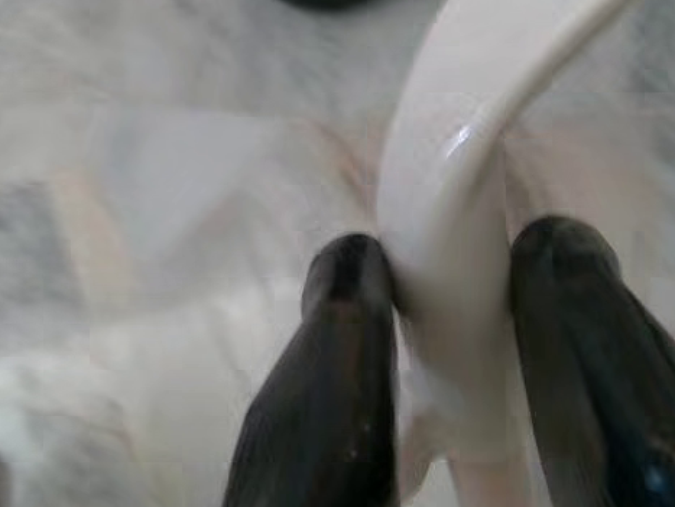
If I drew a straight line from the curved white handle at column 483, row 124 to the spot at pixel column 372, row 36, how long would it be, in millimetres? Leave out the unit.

820

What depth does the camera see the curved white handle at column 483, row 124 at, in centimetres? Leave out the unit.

7.1

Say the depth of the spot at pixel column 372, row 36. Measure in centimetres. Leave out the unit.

83.5

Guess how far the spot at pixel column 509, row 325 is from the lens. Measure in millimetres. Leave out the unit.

93

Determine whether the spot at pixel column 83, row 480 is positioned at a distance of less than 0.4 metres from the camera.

No.

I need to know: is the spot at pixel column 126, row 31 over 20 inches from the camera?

Yes.

